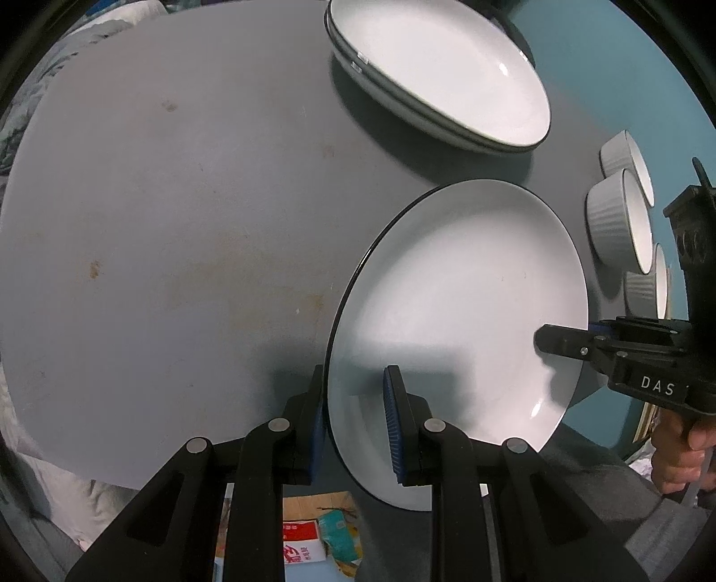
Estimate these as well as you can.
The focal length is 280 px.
What is the distance between the camera and the table at 179,224?
Answer:
10.0 cm.
Using depth, how far is the table at 179,224 from the white plate at 461,323?
Answer:
13.8 cm.
Please estimate how far the point at 331,259 lies from the point at 172,326.
Answer:
7.9 cm.
Camera-to-white plate at 461,323 range?
Answer:
12.4 cm.
checking depth order, the point at 574,307 or the point at 172,326 nearer the camera?
Answer:
The point at 172,326.
What's the distance from my viewpoint to the point at 475,140?
Answer:
10.9 cm.
Straight-line distance, the point at 159,347 to the point at 574,307?
Answer:
22.9 cm.
is the point at 159,347 closer than 4.6 cm to the camera
Answer:
No.
